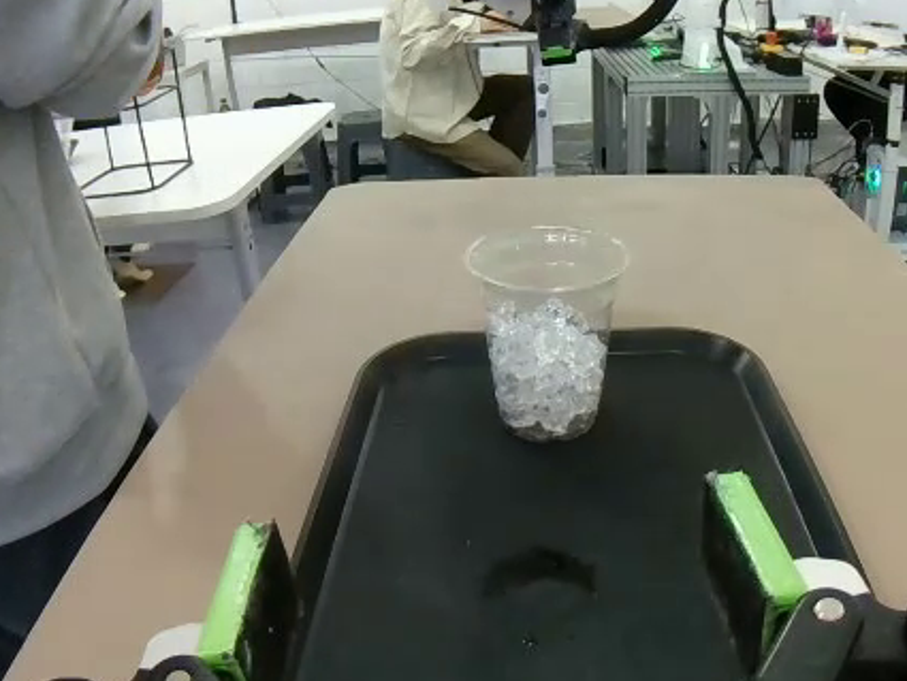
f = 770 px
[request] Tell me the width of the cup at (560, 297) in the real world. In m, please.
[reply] 0.069m
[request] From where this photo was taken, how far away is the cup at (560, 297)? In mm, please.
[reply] 389mm
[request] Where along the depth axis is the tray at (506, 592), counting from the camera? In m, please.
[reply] 0.340m
